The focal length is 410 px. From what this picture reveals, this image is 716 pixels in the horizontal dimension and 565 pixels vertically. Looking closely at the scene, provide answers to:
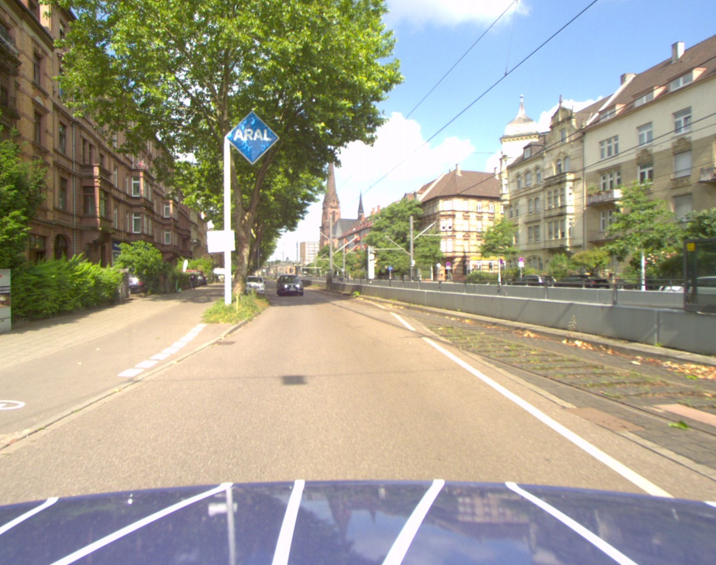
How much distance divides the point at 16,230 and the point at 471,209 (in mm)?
76188

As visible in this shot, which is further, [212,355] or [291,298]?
[291,298]

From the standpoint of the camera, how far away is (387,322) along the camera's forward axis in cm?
1453

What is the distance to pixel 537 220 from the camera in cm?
5311

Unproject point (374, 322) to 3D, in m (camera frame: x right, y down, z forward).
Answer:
(0.42, 1.37, 14.62)

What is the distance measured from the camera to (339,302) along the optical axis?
2369 centimetres

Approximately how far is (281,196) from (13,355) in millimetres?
36365

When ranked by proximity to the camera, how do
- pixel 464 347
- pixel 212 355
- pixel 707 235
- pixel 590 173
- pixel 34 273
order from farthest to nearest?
1. pixel 590 173
2. pixel 707 235
3. pixel 34 273
4. pixel 464 347
5. pixel 212 355

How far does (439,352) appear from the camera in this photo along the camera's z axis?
9.01 meters

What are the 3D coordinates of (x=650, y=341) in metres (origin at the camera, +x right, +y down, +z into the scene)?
(5.17, 1.05, 8.33)

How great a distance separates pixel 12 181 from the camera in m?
8.95

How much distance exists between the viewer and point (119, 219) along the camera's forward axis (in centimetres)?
3549

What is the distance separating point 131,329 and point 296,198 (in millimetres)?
32271

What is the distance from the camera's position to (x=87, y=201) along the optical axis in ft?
94.6

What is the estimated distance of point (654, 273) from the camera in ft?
110

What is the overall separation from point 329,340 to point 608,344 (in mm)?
5935

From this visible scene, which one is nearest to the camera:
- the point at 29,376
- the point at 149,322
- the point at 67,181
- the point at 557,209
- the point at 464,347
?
the point at 29,376

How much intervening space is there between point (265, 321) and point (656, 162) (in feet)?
128

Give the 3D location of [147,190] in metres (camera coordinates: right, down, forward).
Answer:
(-22.64, -9.73, 40.79)

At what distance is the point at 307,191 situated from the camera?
39527 mm

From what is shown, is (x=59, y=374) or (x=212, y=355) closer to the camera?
(x=59, y=374)

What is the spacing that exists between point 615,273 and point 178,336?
138ft

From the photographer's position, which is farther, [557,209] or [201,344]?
[557,209]
